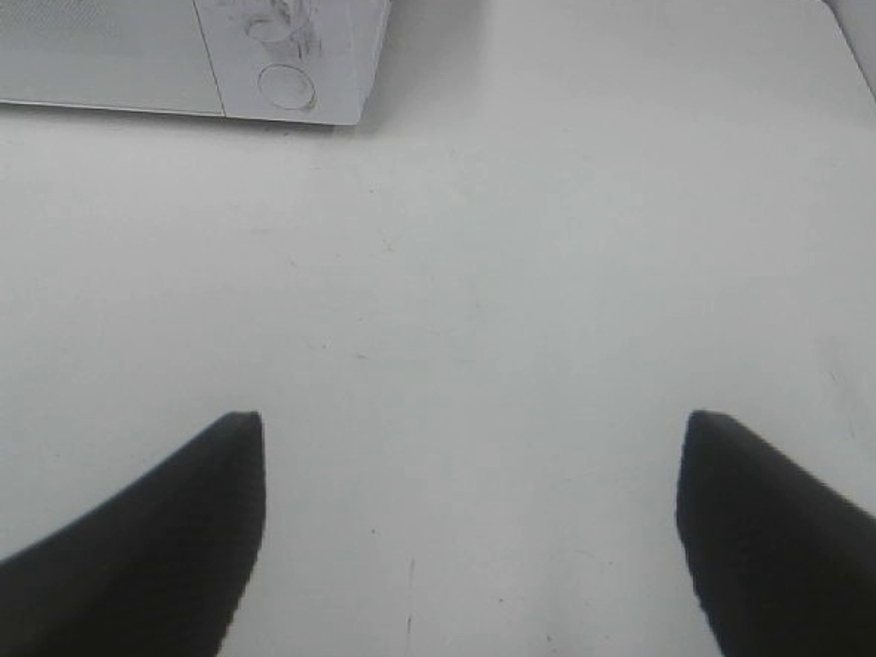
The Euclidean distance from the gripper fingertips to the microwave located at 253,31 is 15.4 in.
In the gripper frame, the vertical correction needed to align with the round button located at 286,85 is 0.4 in up.
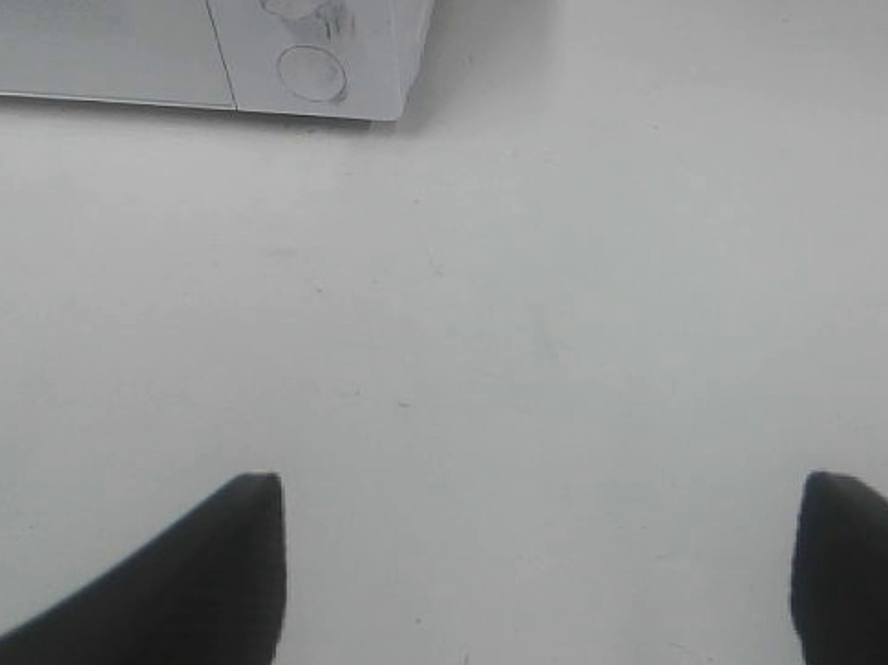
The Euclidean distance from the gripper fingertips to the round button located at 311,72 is 16.7 in.
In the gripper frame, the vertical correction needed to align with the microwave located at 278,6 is 1.8 in up.
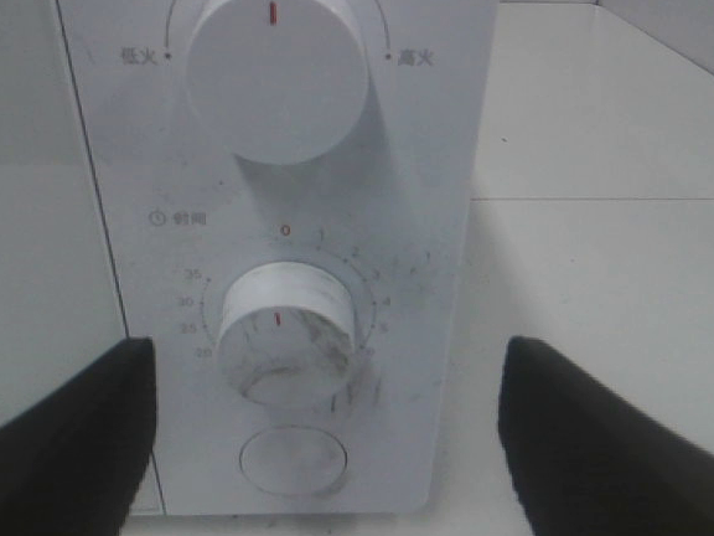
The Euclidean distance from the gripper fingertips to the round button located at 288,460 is 4.0 in.
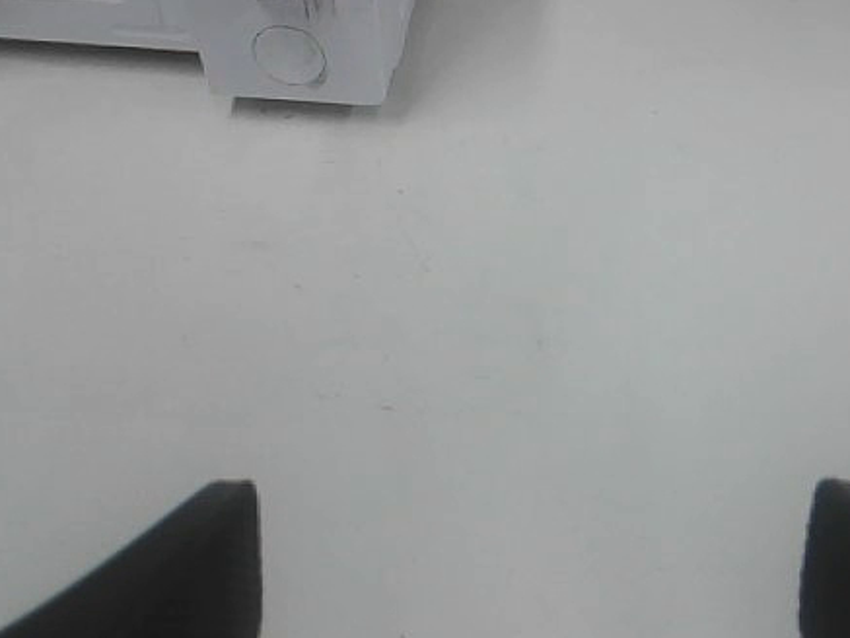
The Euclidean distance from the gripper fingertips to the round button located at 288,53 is 16.7 in.
